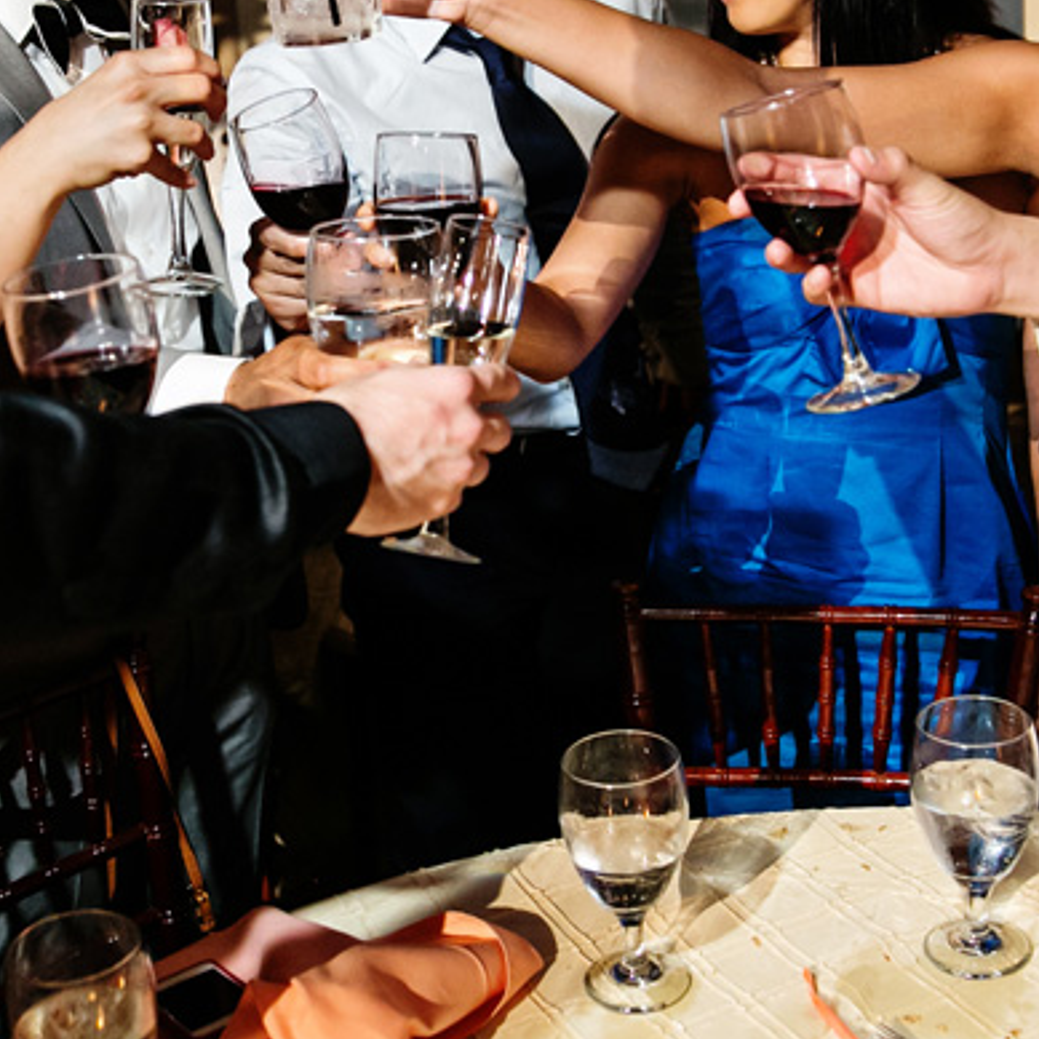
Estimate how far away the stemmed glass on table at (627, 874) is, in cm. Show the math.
Edge pixels: (614, 728), (649, 1012)
Physical size ≈ 25.1 cm
Size in pixels = √((649 − 614)² + (1012 − 728)²) = 286 px
Focal length ≈ 1680 px
Depth = focal length × physical size ÷ size in pixels = 1680 × 25.1 ÷ 286 = 147.4 cm
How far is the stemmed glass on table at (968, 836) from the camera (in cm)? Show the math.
Edge pixels: (975, 694), (975, 979)
Physical size ≈ 25.3 cm
Size in pixels = 979 − 694 = 285 px
Depth = focal length × physical size ÷ size in pixels = 1680 × 25.3 ÷ 285 = 149.1 cm
